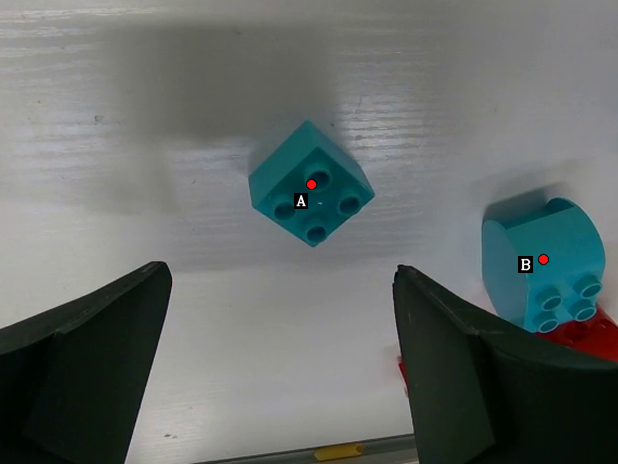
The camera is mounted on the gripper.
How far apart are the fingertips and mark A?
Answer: 0.034 meters
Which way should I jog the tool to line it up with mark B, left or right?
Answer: Right
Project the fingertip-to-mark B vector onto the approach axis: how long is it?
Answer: 0.013 meters
